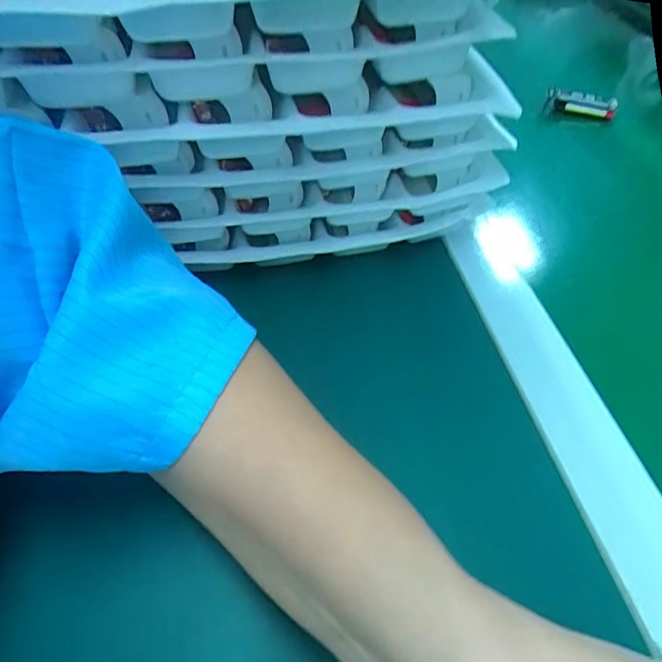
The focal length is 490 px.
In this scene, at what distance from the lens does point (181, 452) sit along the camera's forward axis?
16.9cm

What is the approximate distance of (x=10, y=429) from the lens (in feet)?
0.525

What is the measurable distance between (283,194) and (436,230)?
10.5 centimetres

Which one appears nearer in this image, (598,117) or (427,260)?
(427,260)

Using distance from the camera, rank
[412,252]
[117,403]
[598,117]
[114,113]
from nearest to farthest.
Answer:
[117,403] → [114,113] → [412,252] → [598,117]

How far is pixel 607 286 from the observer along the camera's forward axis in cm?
80.7

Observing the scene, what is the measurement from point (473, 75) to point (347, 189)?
8.5 cm

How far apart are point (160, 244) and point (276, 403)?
0.328 feet

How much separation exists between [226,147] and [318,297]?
0.144 meters

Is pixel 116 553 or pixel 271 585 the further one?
pixel 116 553

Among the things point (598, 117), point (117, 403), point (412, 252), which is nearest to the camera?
point (117, 403)

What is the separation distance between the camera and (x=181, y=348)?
0.177m

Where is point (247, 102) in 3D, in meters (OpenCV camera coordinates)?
(-0.039, -0.107, 0.231)

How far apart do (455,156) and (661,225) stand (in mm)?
631

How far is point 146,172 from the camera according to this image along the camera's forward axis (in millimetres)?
241

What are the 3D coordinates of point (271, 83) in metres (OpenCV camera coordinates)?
(-0.027, -0.110, 0.220)

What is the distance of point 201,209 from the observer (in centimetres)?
27.7

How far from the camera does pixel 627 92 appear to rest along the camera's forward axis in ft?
2.390

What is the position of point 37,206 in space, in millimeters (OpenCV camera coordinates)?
(-107, -45, 180)

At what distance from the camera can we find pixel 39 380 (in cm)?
15.5

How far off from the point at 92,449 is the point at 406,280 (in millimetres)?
245

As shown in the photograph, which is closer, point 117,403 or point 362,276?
point 117,403

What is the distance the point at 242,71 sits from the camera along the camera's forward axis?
206mm
